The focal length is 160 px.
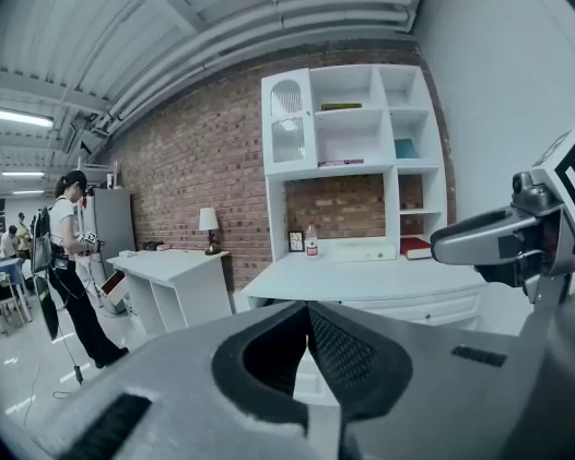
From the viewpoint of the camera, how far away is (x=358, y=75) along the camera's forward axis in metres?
0.747

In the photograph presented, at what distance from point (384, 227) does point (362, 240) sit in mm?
212

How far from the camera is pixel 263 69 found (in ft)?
3.637

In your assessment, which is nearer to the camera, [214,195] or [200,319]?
[200,319]

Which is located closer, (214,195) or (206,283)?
(206,283)

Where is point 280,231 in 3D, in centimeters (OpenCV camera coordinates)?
(-4.7, 0.7, 107.4)

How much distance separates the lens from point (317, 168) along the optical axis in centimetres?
82.2

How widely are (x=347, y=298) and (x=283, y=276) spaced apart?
324 millimetres

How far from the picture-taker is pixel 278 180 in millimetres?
1070

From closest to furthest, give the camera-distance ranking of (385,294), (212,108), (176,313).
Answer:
(385,294) < (176,313) < (212,108)

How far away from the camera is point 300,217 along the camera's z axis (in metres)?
1.207

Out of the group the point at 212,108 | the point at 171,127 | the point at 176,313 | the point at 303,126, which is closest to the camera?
the point at 303,126

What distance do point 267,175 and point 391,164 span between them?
0.679m

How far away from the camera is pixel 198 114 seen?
1.338 m

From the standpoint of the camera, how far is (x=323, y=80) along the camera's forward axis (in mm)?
823

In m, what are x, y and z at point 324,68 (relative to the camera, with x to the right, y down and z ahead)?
(0.196, -0.979, 0.724)

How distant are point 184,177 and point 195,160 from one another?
0.696ft

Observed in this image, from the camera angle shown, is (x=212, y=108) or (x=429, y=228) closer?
(x=429, y=228)

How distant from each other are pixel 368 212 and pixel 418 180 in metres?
0.434

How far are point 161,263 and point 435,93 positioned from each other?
8.369 feet

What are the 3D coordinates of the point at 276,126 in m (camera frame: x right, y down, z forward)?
(-0.076, -0.590, 0.843)

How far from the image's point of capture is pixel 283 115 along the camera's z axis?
0.817m

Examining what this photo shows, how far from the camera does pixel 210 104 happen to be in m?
1.289
